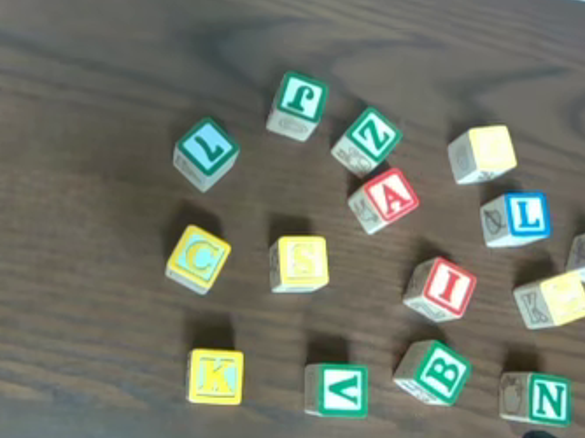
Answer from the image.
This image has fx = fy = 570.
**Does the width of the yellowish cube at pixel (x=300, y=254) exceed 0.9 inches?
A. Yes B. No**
A

